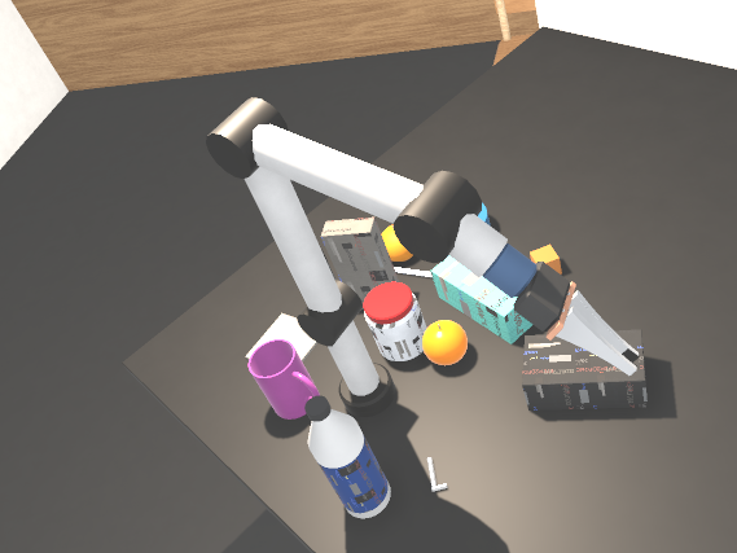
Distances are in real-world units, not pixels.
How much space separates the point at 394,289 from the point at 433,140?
549mm

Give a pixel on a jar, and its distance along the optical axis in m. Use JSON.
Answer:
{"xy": [395, 321], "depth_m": 1.224}

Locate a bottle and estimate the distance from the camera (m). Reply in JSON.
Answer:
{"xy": [346, 459], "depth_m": 1.016}

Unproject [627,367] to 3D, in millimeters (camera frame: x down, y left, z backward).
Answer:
(91, -259, -790)

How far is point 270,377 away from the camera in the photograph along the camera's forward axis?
1.20 meters

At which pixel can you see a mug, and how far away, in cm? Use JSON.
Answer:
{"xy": [286, 383], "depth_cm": 121.9}

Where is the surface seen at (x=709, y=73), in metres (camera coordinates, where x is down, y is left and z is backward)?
(-0.414, -0.694, -1.587)

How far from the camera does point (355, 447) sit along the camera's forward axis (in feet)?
3.34

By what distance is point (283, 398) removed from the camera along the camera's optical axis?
123.6cm

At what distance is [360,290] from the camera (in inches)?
53.69

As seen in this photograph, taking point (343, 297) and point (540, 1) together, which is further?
point (540, 1)

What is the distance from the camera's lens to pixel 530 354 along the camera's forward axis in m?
1.15

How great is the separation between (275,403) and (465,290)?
34.6 cm

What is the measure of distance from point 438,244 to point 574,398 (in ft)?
1.48

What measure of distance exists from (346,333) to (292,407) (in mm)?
195

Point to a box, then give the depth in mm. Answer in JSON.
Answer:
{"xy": [359, 254], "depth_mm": 1299}

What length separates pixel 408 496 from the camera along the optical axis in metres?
1.11

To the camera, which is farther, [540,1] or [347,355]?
[540,1]

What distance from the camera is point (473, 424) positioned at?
116.7cm

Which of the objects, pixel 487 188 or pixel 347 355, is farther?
pixel 487 188

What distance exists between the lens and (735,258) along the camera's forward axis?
123.7 cm
